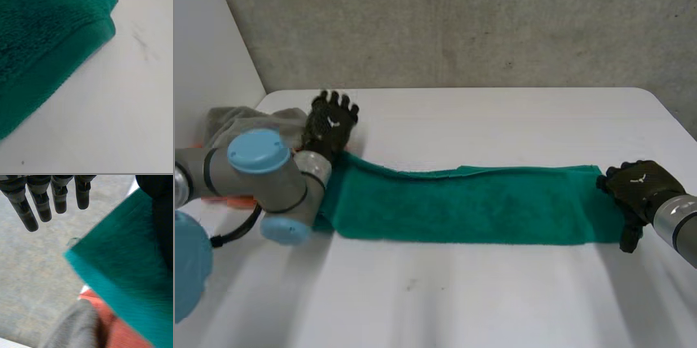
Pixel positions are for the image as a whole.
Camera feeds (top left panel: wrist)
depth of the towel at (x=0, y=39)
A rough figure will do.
0.20 m
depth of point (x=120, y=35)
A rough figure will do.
0.30 m
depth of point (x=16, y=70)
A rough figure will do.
0.20 m
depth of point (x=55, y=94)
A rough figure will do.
0.22 m
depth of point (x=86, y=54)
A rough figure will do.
0.25 m
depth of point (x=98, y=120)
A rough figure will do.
0.24 m
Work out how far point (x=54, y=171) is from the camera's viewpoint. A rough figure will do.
0.19 m
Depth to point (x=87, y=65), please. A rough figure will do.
0.25 m
